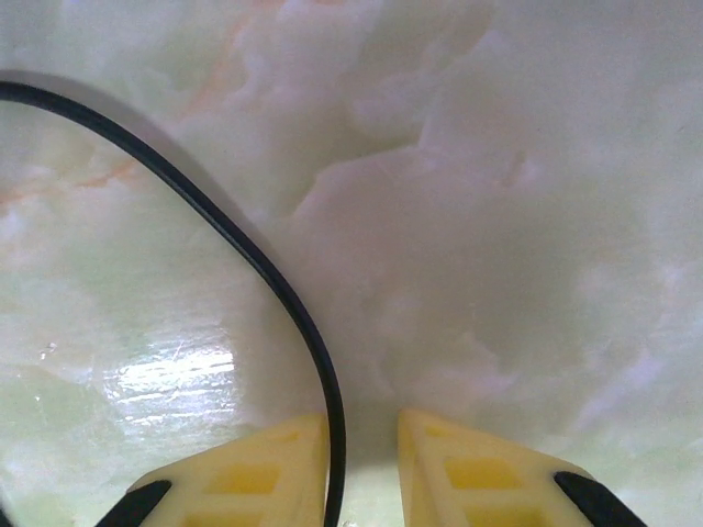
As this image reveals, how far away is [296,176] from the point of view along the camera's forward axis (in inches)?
3.11

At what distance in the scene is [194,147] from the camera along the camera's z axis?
77 millimetres

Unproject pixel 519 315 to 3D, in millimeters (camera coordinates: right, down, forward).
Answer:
(34, 10, 87)

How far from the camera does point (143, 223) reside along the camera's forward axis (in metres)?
0.080

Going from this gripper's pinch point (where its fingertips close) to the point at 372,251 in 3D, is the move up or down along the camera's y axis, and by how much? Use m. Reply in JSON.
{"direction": "up", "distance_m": 0.039}

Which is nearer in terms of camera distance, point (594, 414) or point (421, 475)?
point (421, 475)

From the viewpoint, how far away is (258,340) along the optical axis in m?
0.087

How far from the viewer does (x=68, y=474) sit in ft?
0.311

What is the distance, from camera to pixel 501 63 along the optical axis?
7.5cm

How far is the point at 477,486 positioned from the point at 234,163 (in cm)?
7.1

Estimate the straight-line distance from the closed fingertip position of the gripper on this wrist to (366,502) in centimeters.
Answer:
2.0

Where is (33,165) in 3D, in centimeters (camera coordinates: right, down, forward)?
(-5.9, -1.8, 7.7)

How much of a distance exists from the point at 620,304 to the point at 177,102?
0.094m

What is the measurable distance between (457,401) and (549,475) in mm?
30

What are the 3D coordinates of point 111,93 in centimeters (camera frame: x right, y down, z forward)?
(-4.3, -3.0, 7.4)

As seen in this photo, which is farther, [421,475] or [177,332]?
[177,332]

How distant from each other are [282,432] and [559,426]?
0.061 meters

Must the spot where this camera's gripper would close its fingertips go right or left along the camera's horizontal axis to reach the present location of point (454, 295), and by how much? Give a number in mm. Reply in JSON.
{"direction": "right", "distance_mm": 18}

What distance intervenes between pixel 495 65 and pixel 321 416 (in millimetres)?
74

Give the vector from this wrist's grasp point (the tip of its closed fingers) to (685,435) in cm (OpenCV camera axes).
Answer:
(7.3, 0.2, 0.3)

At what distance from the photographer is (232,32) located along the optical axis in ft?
0.238

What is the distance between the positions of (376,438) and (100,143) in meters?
0.081

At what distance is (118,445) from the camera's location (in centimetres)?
9.3

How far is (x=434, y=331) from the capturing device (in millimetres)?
88
